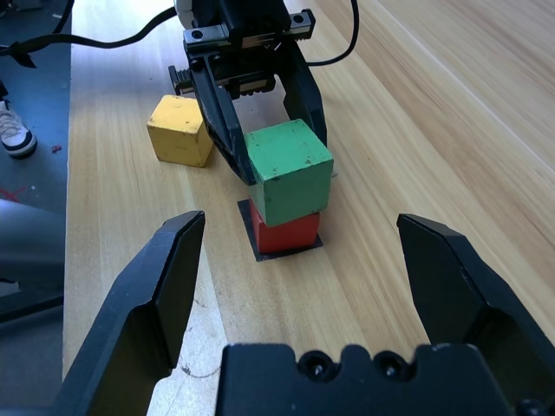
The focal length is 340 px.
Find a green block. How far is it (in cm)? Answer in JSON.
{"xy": [291, 162], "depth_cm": 18.3}
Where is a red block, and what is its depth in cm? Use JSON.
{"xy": [293, 234], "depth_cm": 22.3}
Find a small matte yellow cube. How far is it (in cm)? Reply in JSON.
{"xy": [178, 133], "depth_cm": 24.6}
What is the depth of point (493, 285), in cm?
8.3
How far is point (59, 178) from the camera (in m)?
1.177
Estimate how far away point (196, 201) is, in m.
0.255
